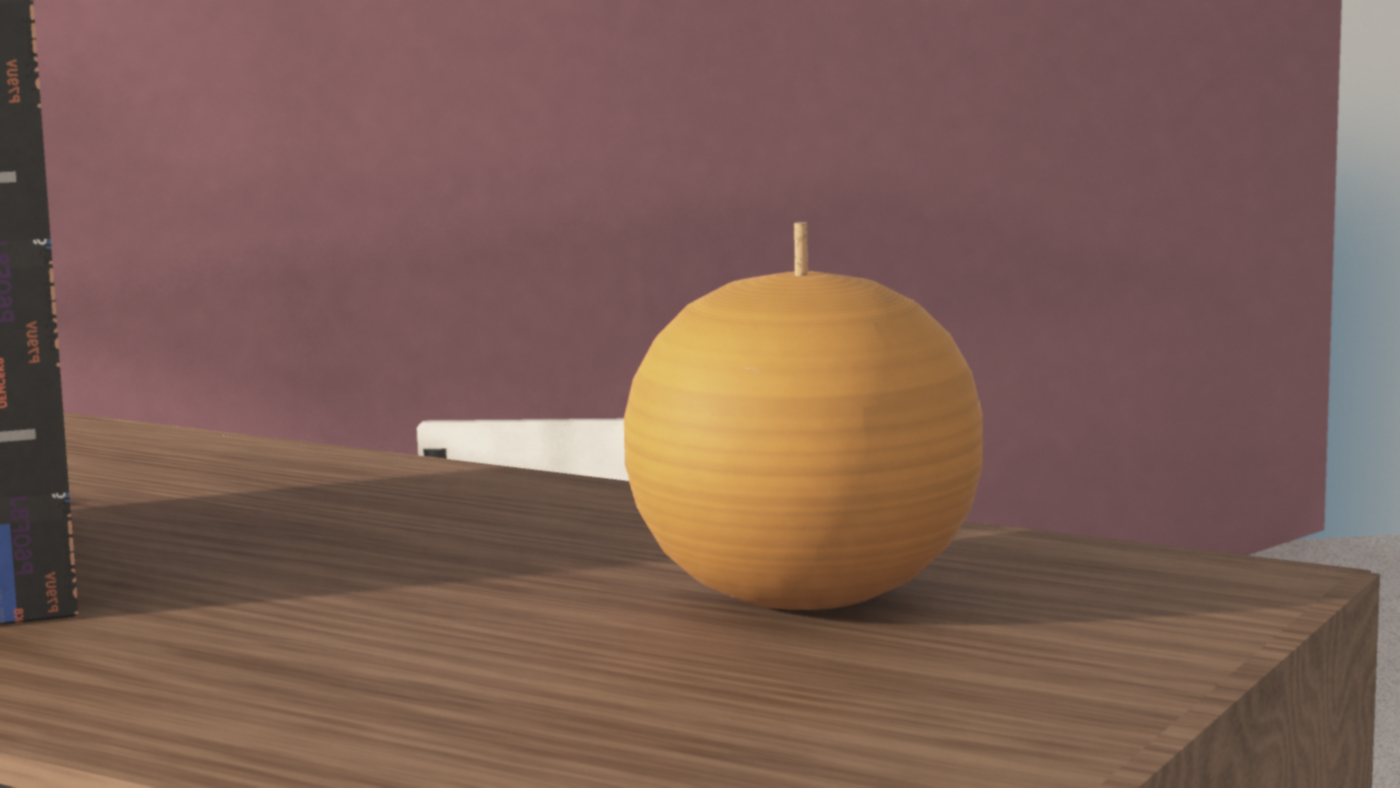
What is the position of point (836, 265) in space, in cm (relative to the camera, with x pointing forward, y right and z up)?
(427.0, 25.1, 23.7)

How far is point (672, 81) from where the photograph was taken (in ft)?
12.93

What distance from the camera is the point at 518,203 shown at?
12.300 ft

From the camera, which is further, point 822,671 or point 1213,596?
point 1213,596

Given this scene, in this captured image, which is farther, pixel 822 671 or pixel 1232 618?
pixel 1232 618

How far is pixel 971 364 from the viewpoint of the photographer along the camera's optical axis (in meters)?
4.57

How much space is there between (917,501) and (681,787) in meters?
0.09

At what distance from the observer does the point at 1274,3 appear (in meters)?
5.11

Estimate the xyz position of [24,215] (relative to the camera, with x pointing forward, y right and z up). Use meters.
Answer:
(0.444, -0.129, 0.034)

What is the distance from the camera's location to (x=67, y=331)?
10.622 ft

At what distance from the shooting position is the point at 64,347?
3.24m

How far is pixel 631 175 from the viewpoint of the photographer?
3.90 metres

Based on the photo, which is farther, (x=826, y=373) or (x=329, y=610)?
(x=329, y=610)

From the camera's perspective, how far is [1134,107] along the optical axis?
189.54 inches

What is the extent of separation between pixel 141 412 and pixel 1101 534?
2314 millimetres

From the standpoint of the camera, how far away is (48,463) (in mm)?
454

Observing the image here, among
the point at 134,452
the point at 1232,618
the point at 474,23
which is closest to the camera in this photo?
the point at 1232,618

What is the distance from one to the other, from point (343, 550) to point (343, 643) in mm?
70

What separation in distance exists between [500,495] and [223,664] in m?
0.14

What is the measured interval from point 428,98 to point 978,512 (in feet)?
5.21

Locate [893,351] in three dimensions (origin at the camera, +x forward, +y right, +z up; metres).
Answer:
(0.432, 0.036, 0.008)

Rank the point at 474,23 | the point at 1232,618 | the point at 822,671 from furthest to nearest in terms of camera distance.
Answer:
1. the point at 474,23
2. the point at 1232,618
3. the point at 822,671

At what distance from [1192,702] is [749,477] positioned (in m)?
0.09
